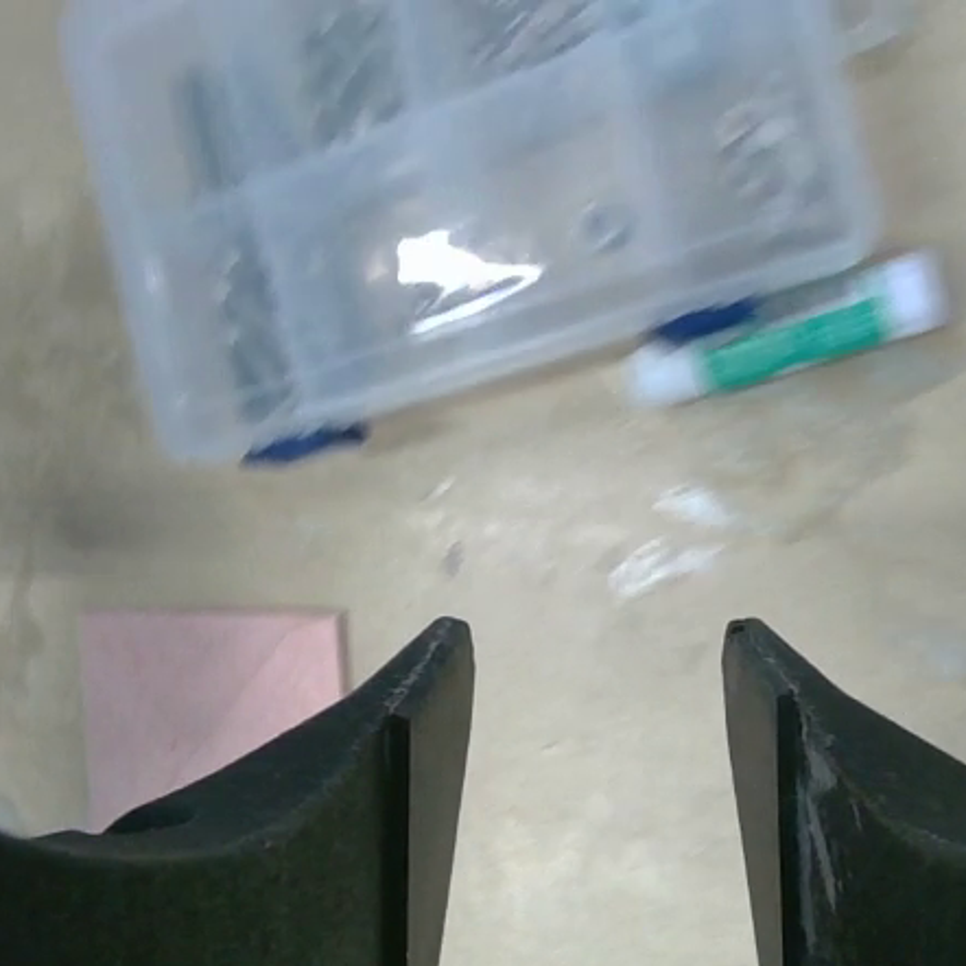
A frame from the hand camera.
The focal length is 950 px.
**Is the green glue stick right of the gripper or left of it?
a. right
b. left**
a

**From the fingertips, how far forward (along the gripper axis) is the green glue stick?
a. 0.054 metres
b. 0.116 metres
c. 0.025 metres**
b

